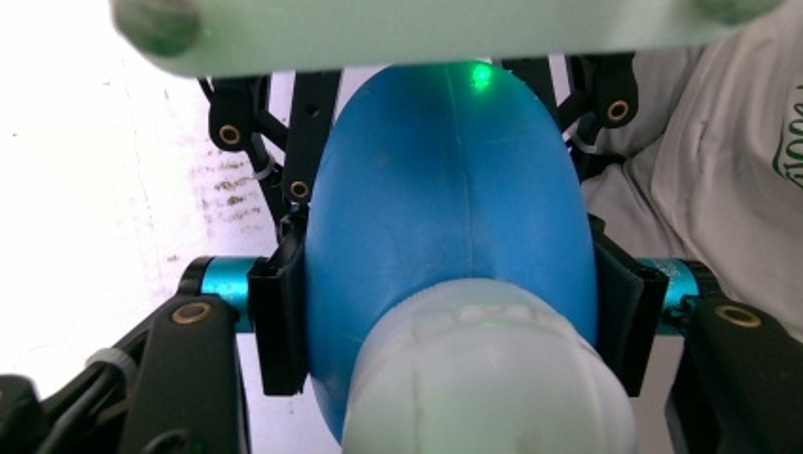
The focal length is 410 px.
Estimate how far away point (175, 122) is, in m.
0.277
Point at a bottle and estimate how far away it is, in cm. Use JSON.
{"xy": [446, 207], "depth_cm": 7.4}
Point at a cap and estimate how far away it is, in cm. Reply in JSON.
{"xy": [483, 377], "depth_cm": 5.0}
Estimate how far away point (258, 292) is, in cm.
7.9
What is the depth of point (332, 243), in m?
0.080
